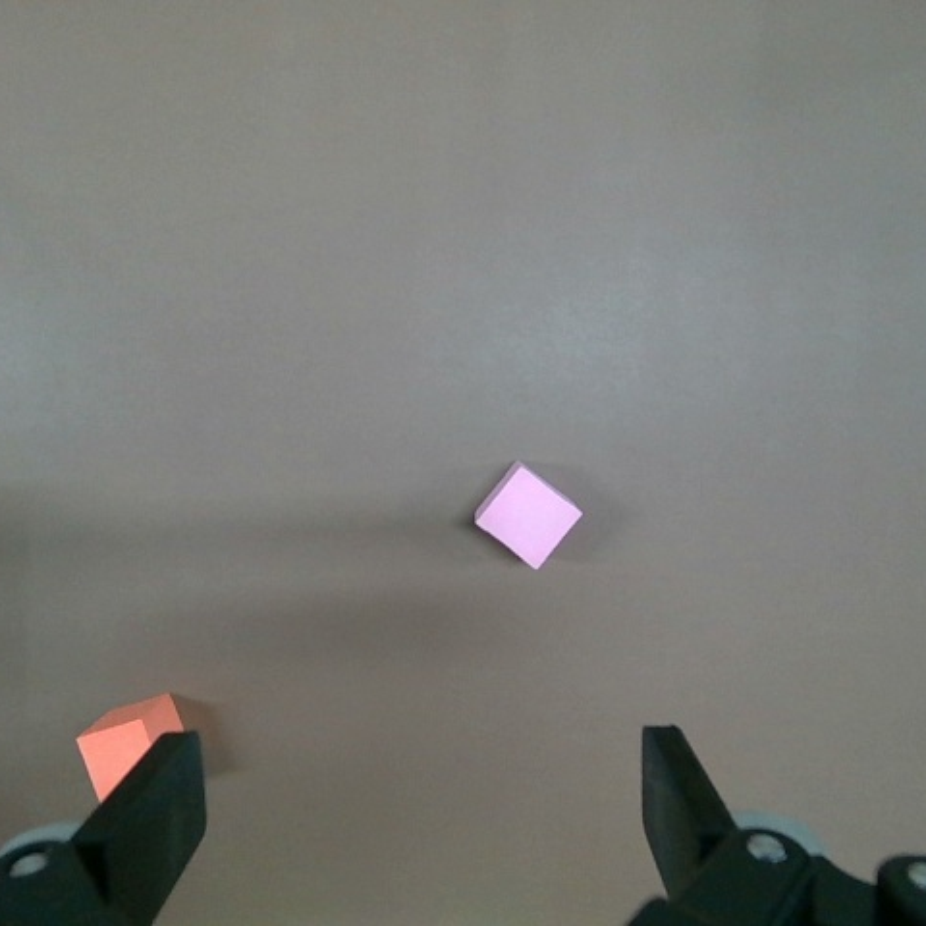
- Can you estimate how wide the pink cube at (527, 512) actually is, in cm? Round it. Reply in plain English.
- Around 7 centimeters across.
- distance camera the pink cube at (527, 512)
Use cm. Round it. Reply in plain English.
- 59 centimeters or so.
